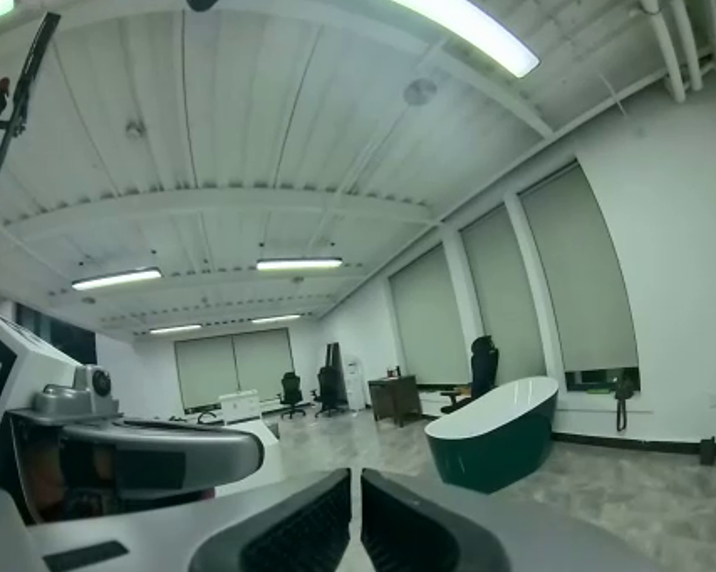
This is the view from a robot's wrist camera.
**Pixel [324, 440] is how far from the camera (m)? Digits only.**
3.33

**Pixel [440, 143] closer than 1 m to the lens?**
No.

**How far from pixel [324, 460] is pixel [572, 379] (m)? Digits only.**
2.97

